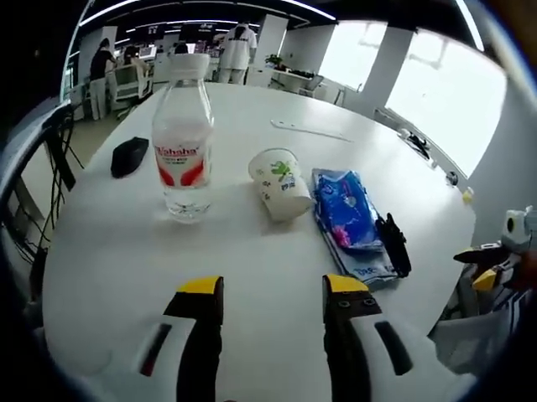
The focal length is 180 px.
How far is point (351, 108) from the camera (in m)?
1.519
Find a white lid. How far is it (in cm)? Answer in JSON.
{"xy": [187, 66], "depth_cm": 8.5}
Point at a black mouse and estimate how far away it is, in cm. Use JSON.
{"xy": [127, 157], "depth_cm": 20.4}
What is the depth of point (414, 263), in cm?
23.1
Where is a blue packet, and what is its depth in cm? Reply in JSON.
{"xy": [346, 209], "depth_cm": 24.6}
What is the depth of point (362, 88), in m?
2.600
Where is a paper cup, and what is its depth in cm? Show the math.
Location: (274, 169)
Edges: (265, 150), (296, 217)
Size in the image = √((296 − 265)² + (217 − 150)²) = 74 px
Real size ≈ 9.6 cm
Distance from the camera = focal length × real size / size in the image = 180 × 9.6 / 74 = 23.4 cm
